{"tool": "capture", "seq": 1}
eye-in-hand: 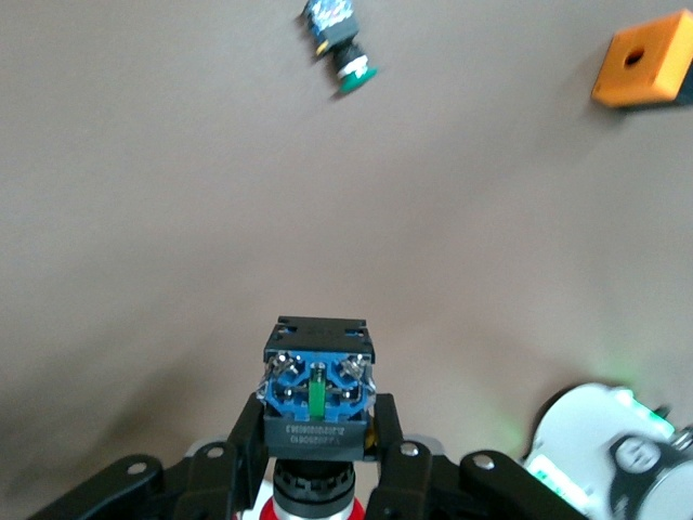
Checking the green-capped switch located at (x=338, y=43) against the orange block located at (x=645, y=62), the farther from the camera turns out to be the orange block.
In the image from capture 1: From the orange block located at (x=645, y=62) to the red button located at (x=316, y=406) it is 19.7 inches.
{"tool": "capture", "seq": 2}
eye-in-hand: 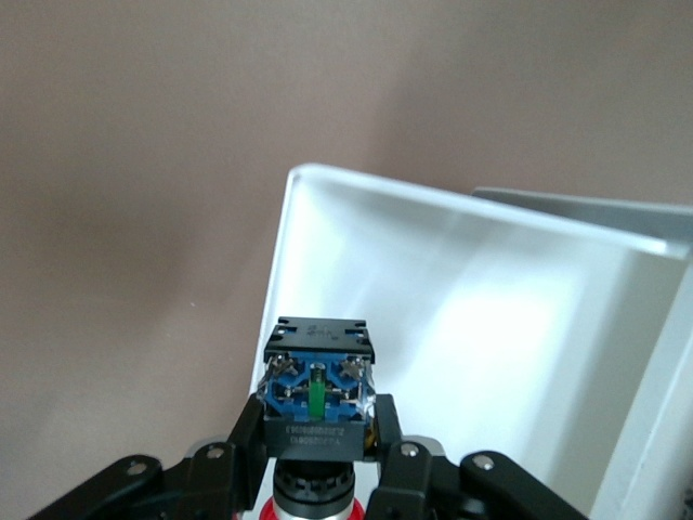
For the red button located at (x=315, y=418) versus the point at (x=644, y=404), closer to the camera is the red button located at (x=315, y=418).
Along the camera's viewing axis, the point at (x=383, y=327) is 8.6 inches out.
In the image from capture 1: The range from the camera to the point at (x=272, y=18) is 14.3 inches.
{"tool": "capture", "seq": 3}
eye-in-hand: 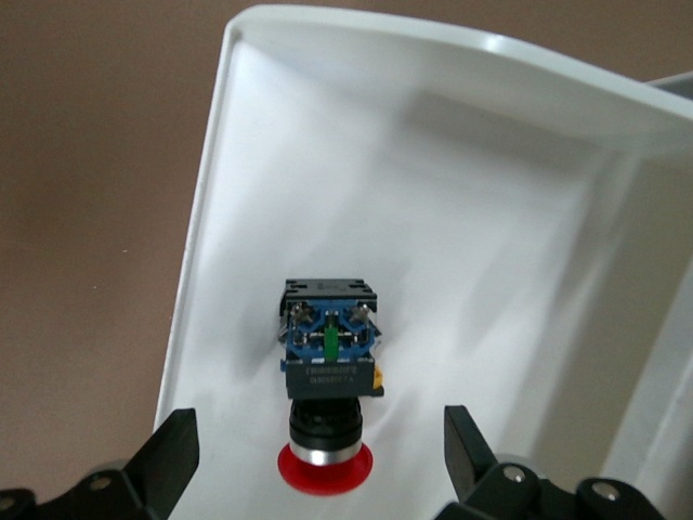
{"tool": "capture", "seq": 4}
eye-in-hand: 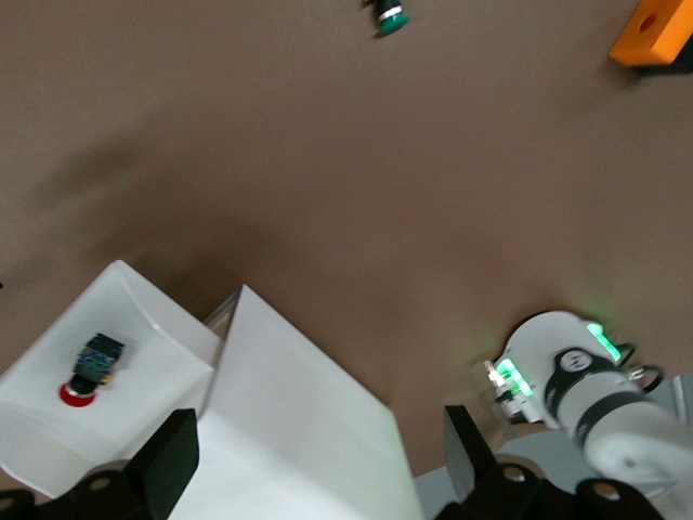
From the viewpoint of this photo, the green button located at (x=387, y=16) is 19.0 inches away.
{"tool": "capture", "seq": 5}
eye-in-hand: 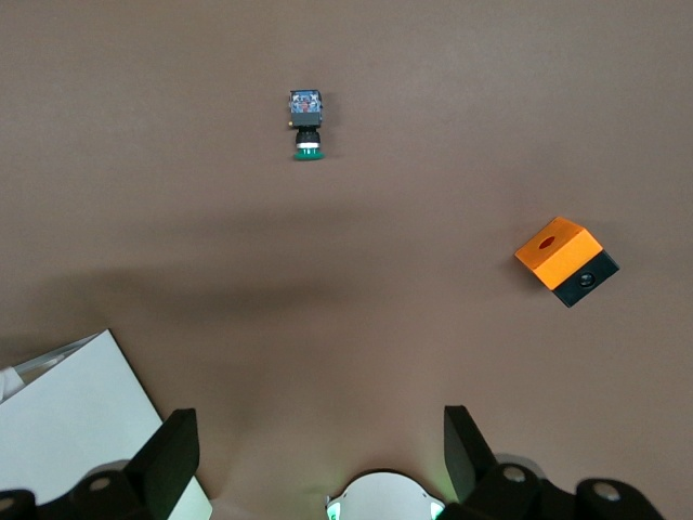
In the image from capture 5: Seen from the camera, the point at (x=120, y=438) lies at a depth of 22.1 inches.
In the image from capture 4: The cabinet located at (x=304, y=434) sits 18.2 inches from the camera.
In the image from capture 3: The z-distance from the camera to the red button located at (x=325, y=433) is 6.4 inches.
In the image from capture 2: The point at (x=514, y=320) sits 8.5 inches from the camera.
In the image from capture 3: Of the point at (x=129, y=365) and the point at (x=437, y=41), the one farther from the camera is the point at (x=129, y=365).
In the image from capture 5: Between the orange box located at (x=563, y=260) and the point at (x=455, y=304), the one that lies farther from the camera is the point at (x=455, y=304).
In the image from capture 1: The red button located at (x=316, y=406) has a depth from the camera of 5.3 inches.
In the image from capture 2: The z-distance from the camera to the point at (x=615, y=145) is 14.0 inches.
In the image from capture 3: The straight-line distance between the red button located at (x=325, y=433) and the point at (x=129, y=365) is 8.8 inches.
